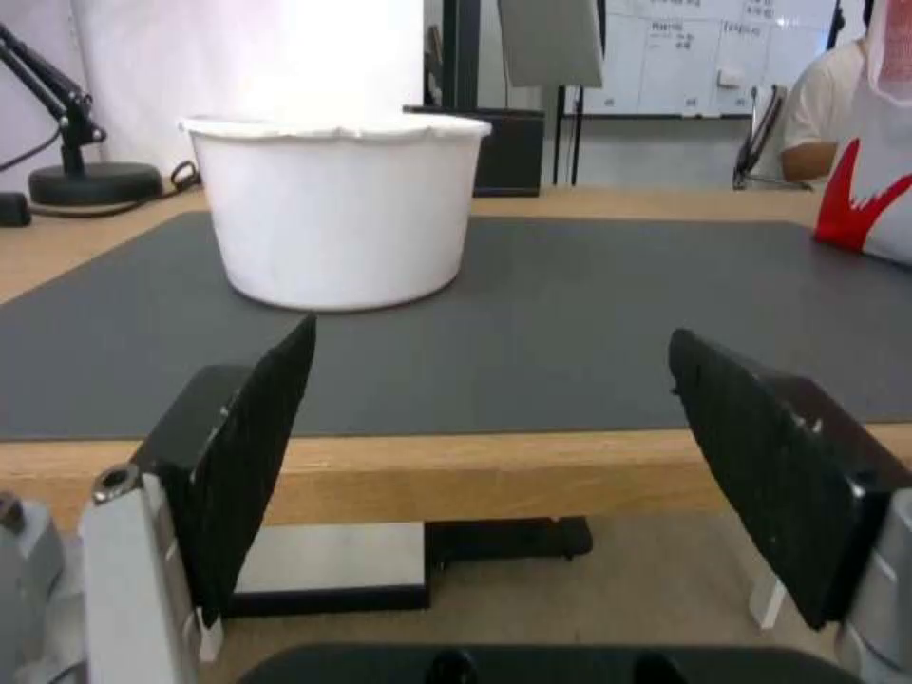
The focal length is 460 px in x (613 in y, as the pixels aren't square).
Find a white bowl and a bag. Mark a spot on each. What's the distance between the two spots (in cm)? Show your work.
White bowl: pixel (340, 217), depth: about 29.2 cm
Bag: pixel (865, 207), depth: about 47.2 cm
Offset across the image: about 49.9 cm
Depth offset = 47.2 - 29.2 = 18.0 cm
Total distance = sqrt(offset across the image^2 + depth offset^2) = sqrt(49.9^2 + 18.0^2) = 53.0 cm
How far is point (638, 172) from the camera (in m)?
3.034
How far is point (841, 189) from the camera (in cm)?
50.1
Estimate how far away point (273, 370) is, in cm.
11.0
